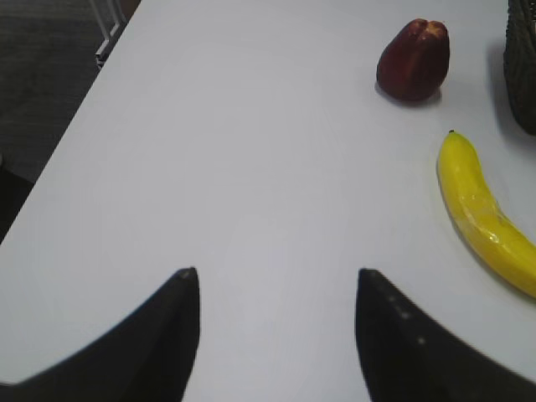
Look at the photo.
I need the distance from the fingertips to the banana.
(A) 15.3 centimetres
(B) 47.2 centimetres
(C) 26.9 centimetres
(D) 82.7 centimetres
Answer:
(C)
